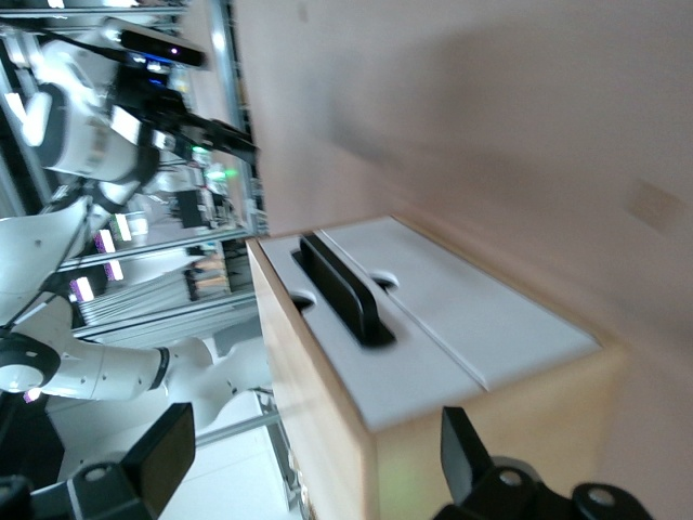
Quick one: depth of the surface at (x=479, y=82), in cm? No need to be exact.
37 centimetres

In this image, is the surface at (x=570, y=131) over 60 centimetres away from the camera?
no

depth from camera for the surface at (x=498, y=55)
Measure in cm. No need to be exact.
34 centimetres

I need to know: is the surface at (x=344, y=26) over 34 centimetres from the camera?
yes

depth of the surface at (x=545, y=445)
Measure in cm. No need to be exact.
30 centimetres

Please tell me the depth of the surface at (x=535, y=326) as seen from the camera. Measure in cm. No need to be exact.
31 centimetres

Checking: how far is the surface at (x=449, y=277) from my camera right now, in cm? No need to be exact.
39 centimetres

